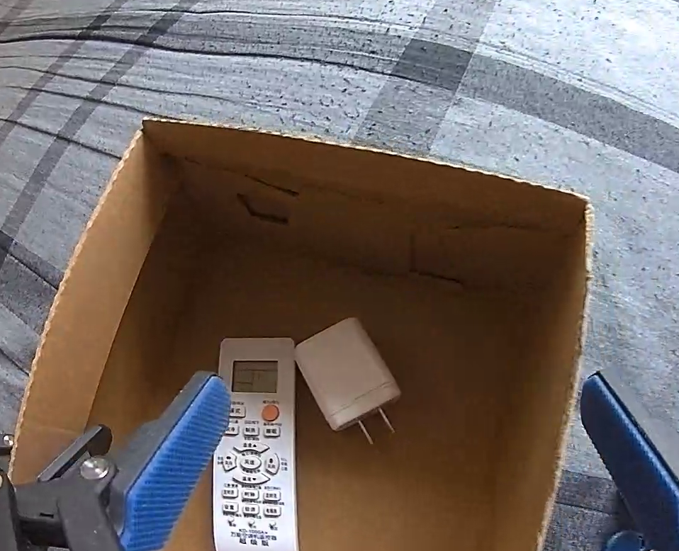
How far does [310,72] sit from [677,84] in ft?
1.164

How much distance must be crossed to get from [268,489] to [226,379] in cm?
6.8

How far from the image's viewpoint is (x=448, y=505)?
0.215 meters

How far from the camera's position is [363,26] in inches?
13.86

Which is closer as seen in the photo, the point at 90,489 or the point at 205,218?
the point at 90,489

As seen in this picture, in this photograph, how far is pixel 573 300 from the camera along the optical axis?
151 millimetres

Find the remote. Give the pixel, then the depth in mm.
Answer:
(257,450), 221 mm

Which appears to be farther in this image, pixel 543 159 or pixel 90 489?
pixel 543 159

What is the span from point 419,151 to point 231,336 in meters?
0.178

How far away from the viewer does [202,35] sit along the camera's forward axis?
0.382 metres

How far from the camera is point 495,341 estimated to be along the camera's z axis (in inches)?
9.59

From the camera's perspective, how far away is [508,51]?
1.065ft

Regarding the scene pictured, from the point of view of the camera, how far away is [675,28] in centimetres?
32.6

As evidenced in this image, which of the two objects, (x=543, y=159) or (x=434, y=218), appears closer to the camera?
(x=434, y=218)

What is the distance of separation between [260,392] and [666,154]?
0.354 meters

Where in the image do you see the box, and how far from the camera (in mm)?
(83, 269), 179 mm

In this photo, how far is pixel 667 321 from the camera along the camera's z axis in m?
0.232

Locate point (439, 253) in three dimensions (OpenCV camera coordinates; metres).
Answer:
(0.053, -0.012, 0.225)

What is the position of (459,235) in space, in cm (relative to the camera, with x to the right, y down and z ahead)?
(5.7, -1.9, 20.3)
